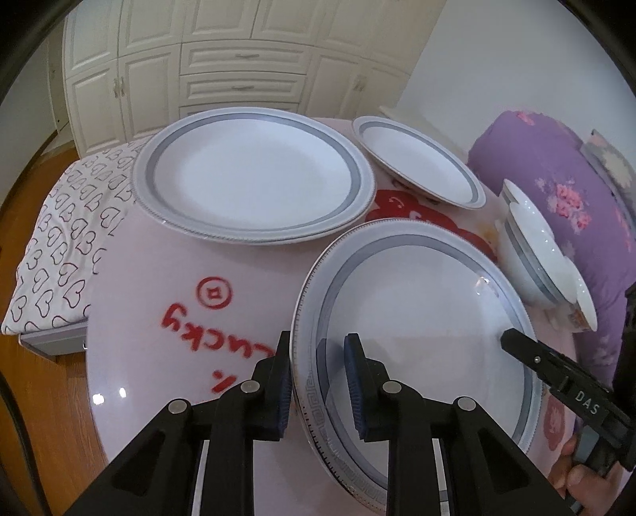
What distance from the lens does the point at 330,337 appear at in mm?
120

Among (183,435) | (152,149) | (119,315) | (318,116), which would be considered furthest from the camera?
(318,116)

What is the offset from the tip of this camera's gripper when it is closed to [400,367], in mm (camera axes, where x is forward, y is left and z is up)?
(4, -49, -18)

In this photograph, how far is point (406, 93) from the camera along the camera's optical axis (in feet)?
4.756

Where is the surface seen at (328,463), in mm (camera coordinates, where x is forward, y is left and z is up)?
(74, -4, -69)

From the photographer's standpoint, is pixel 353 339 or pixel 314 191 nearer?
pixel 353 339

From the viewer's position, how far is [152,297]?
0.121 metres

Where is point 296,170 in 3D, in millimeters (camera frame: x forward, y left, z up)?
(210, 18, 95)

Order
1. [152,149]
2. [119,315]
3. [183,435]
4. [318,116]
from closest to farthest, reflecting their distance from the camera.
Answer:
[183,435] < [119,315] < [152,149] < [318,116]

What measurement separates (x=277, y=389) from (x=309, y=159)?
0.685 feet

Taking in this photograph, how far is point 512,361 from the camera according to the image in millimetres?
142

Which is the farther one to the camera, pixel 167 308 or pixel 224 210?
pixel 224 210

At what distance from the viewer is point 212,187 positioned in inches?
6.76

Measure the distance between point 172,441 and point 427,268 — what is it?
0.567 feet

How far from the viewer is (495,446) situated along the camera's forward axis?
4.4 centimetres

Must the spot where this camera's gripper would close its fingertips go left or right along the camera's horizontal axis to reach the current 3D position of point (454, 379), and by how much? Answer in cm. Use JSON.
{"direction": "right", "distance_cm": 9.1}

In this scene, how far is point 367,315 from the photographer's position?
0.139 metres

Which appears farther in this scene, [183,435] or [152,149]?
[152,149]

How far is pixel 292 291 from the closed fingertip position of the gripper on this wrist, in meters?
0.035

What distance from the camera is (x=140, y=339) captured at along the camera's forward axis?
0.107 m

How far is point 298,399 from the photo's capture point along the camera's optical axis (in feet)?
0.300

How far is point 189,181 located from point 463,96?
71.58 inches

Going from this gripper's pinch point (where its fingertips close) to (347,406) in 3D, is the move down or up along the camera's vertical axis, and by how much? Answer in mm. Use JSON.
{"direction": "down", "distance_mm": 25}

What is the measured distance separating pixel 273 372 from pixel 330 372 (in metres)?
0.033

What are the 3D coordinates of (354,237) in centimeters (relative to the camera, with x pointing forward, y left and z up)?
(14.7, -2.2, 2.3)

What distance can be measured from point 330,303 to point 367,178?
4.93 inches
